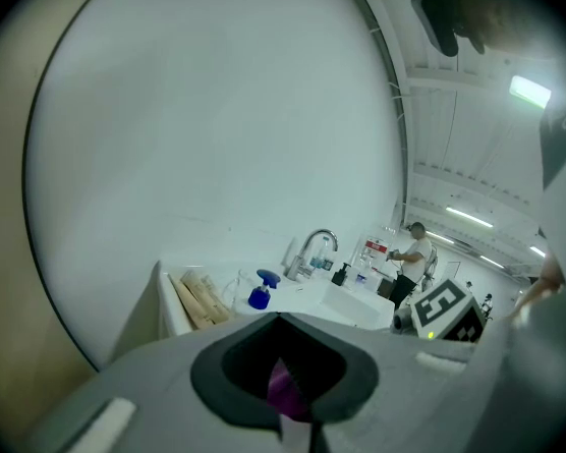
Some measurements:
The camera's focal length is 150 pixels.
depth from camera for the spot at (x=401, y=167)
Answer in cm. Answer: 236.0 cm
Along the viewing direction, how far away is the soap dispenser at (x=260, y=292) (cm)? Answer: 21.9 cm
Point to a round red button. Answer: no round red button in view
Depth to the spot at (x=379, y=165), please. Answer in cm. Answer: 130.1 cm
